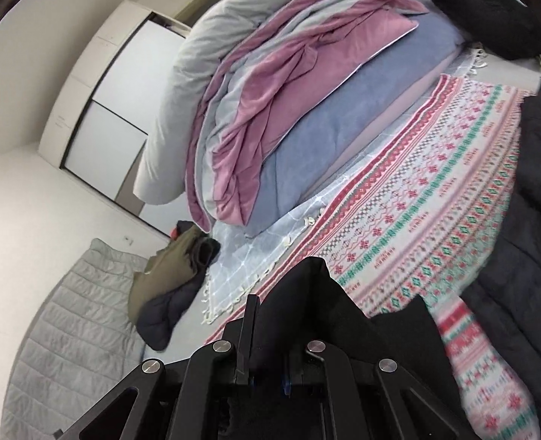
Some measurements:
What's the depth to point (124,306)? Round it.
About 103 cm.
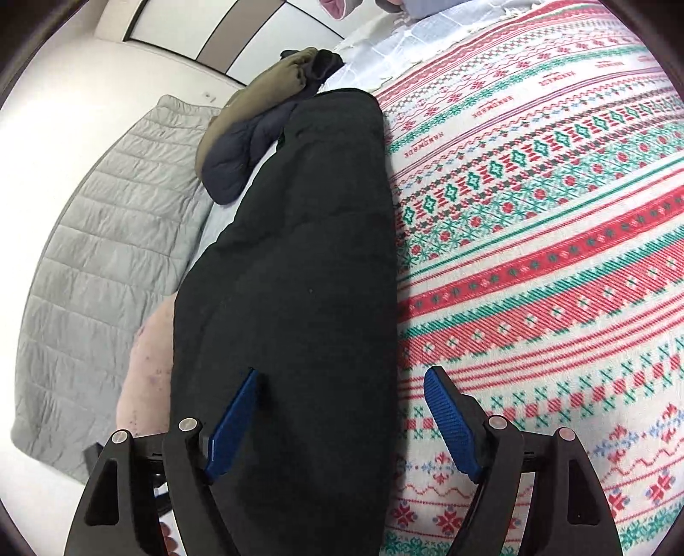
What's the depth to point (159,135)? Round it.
About 81 cm.
